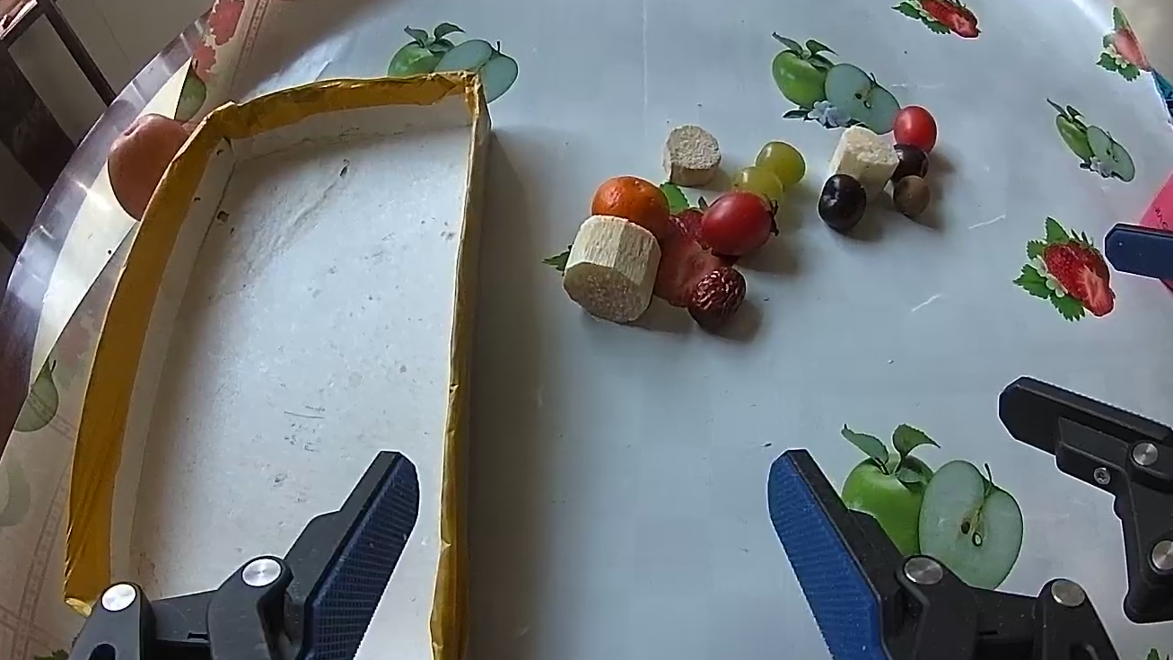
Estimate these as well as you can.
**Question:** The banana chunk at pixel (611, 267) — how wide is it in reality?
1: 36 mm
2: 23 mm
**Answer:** 1

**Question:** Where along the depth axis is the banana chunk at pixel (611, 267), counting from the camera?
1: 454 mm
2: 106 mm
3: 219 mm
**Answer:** 3

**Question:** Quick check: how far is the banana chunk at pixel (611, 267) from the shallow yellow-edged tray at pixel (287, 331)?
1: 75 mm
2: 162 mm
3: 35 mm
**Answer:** 2

